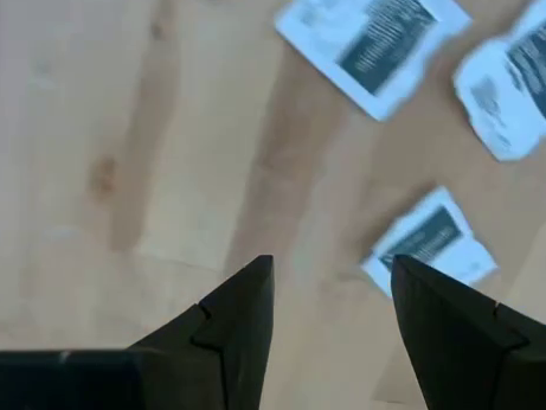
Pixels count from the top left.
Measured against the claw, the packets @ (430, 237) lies right.
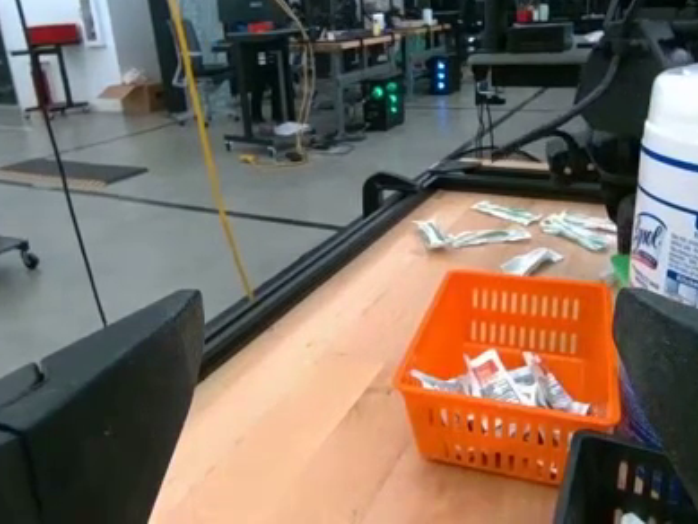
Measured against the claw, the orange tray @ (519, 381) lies right.
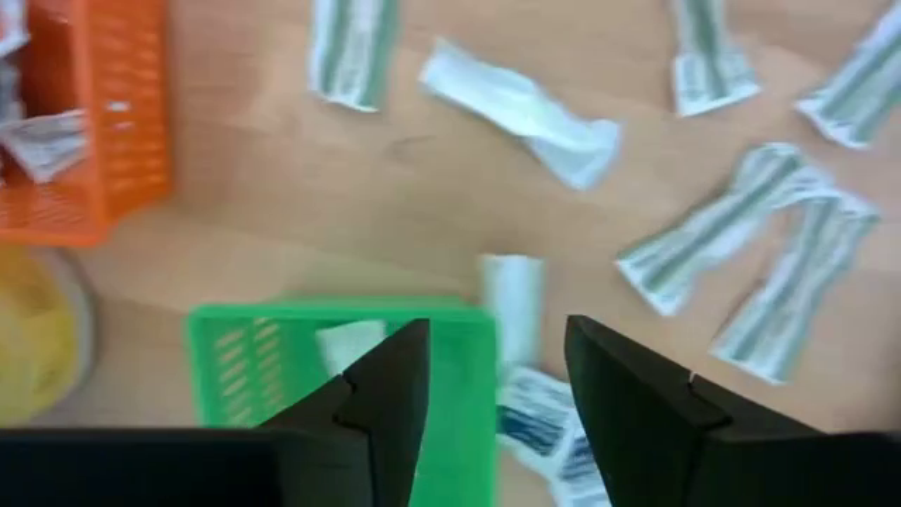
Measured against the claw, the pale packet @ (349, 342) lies left.
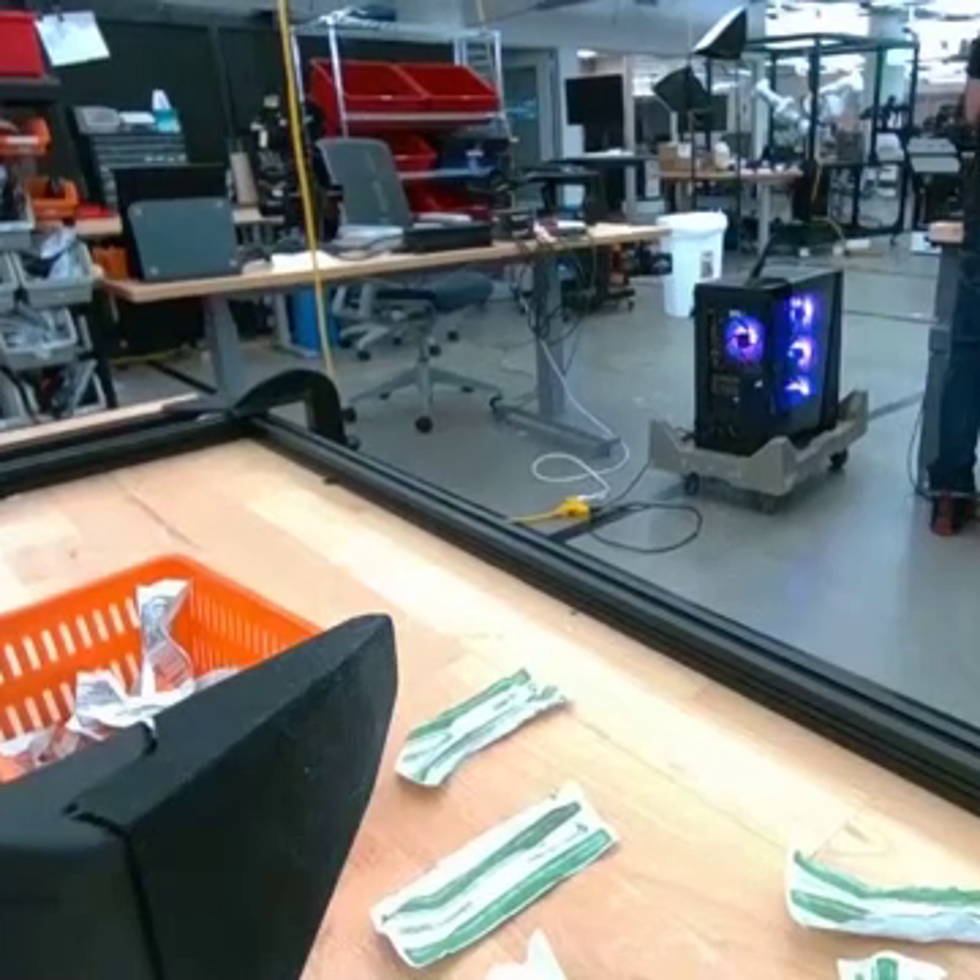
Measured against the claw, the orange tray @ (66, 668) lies left.
